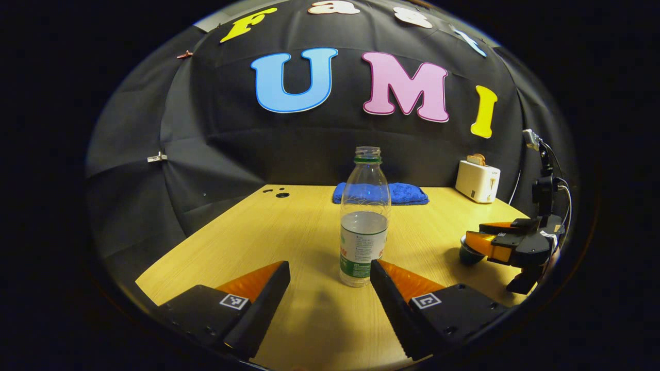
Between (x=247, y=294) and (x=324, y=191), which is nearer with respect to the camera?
(x=247, y=294)

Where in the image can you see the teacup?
(468, 254)

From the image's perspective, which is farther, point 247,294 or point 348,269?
point 348,269

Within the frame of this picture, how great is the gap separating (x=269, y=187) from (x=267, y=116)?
307 millimetres

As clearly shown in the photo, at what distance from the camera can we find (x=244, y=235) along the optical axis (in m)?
0.318

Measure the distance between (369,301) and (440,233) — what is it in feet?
0.831

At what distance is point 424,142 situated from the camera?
19.33 inches

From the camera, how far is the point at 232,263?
231 mm

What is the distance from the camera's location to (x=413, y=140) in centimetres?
49.1

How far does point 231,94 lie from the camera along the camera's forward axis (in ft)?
1.383

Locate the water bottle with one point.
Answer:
[364,216]

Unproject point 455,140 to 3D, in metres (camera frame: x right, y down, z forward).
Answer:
(0.483, -0.208, 0.470)

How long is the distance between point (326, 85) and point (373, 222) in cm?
47.5

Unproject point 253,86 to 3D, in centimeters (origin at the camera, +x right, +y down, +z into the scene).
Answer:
(-25.9, -39.2, 41.3)

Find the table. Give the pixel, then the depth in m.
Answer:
(289,242), 0.306 m

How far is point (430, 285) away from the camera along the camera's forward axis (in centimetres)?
8.2

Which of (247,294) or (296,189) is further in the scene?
(296,189)

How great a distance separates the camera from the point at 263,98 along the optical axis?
434mm

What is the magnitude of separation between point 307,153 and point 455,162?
587 millimetres

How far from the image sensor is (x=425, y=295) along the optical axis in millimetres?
67
